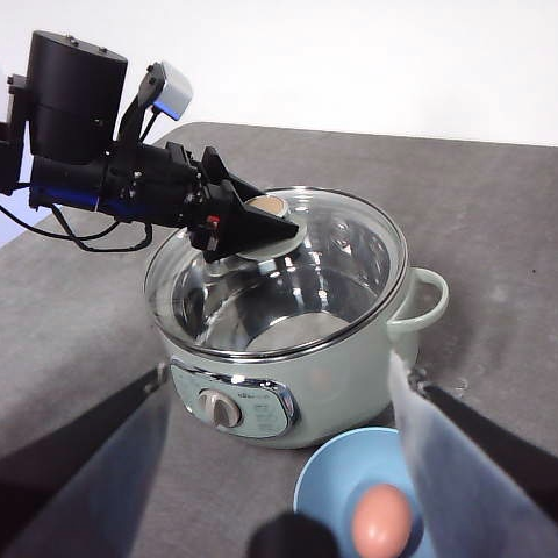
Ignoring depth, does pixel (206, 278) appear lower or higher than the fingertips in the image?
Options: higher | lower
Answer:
higher
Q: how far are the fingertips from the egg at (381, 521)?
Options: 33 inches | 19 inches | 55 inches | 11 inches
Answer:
11 inches
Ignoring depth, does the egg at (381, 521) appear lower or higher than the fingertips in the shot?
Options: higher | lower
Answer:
lower
